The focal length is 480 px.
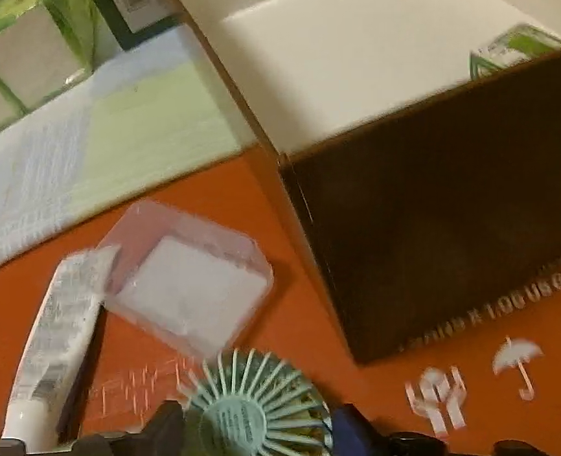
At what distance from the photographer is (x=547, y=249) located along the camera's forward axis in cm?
18.1

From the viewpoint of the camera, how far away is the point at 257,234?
253 millimetres

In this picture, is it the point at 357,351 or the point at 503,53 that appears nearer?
the point at 357,351

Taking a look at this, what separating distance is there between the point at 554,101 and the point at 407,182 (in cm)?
5.0

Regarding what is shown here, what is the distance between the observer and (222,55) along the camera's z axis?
1.210 feet

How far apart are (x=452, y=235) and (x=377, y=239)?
0.030m

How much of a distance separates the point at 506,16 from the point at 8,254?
1.325 ft

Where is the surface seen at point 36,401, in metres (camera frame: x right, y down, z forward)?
(-0.117, 0.080, 0.199)

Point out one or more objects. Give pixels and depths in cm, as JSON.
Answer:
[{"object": "small green carton", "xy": [512, 47], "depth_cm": 24.3}, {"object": "red mat", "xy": [550, 433], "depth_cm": 15.2}, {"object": "brown open box", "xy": [519, 188], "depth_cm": 14.0}, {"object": "mint hand fan", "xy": [243, 426], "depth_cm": 13.7}]

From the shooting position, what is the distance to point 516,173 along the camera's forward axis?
13.3 centimetres

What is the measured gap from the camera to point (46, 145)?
1.225 ft

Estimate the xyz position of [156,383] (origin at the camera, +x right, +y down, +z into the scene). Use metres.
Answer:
(-0.058, 0.072, 0.212)

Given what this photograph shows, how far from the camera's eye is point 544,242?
17.5 centimetres

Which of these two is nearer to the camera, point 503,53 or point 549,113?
point 549,113

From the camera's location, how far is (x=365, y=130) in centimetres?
10.3

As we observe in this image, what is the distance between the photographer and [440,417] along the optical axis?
0.169 meters

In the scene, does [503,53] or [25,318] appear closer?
[503,53]

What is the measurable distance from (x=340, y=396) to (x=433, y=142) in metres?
0.116
